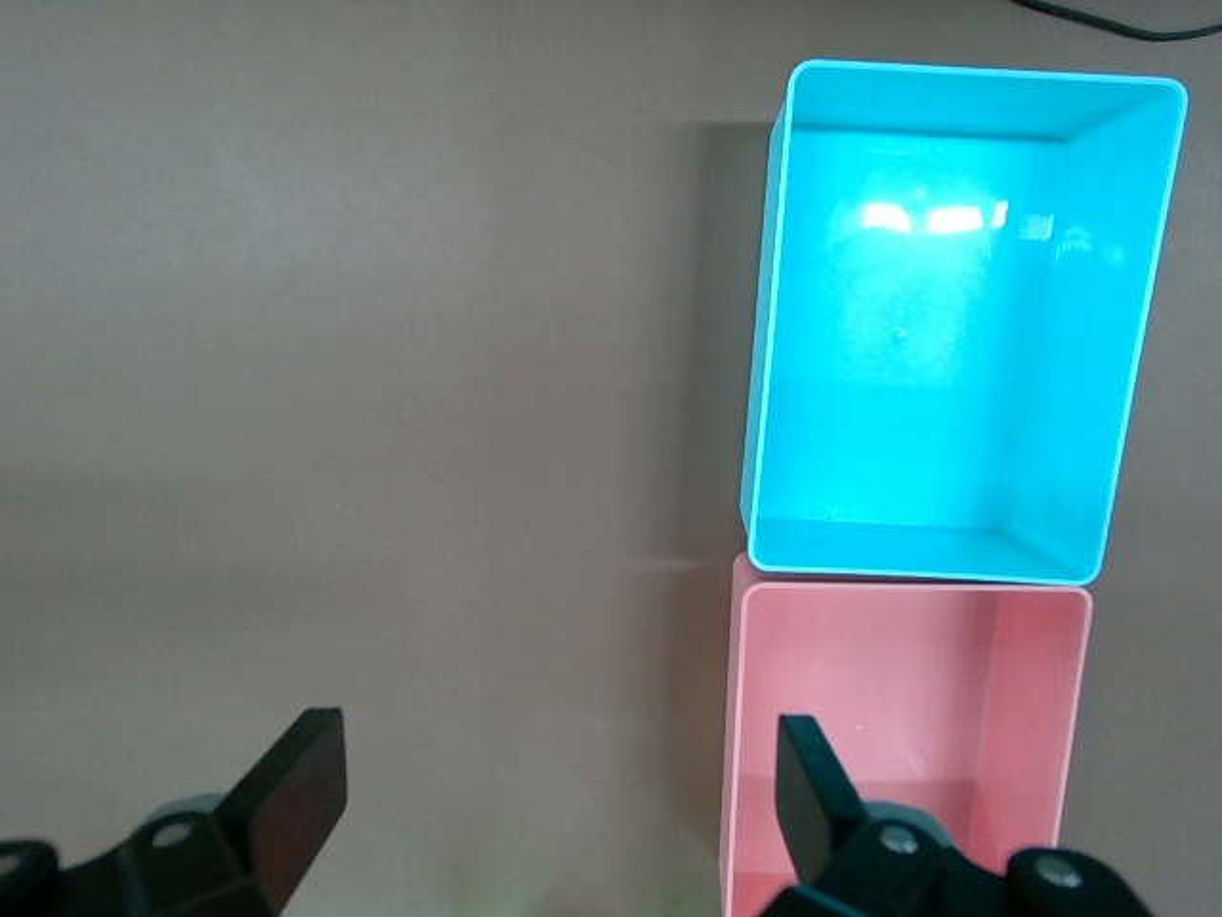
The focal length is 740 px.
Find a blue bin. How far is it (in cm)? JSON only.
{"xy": [965, 220], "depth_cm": 55.4}
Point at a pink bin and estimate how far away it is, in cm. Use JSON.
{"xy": [940, 688], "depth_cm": 62.1}
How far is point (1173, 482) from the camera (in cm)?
58.6
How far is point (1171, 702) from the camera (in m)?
0.62
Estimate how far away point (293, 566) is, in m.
0.60
